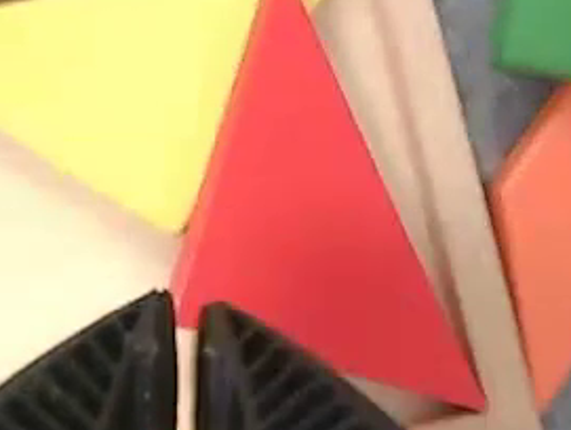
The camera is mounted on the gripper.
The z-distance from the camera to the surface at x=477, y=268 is twenty centimetres.
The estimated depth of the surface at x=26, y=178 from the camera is eighteen centimetres.
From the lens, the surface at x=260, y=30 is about eighteen centimetres away.
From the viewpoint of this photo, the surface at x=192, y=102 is nineteen centimetres away.
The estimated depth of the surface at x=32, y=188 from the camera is nineteen centimetres.
